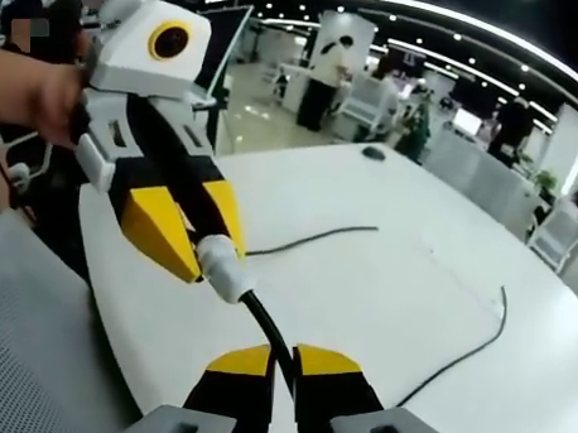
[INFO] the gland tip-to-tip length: 3.1cm
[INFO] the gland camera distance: 11.4cm
